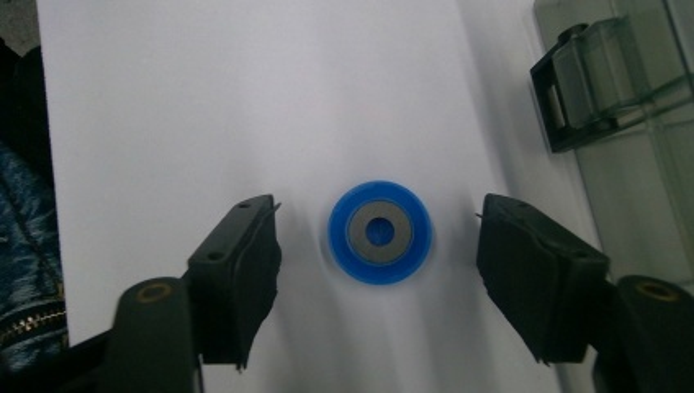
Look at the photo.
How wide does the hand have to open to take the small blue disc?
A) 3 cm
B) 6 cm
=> A
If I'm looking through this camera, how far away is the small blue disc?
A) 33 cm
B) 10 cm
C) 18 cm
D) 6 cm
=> B
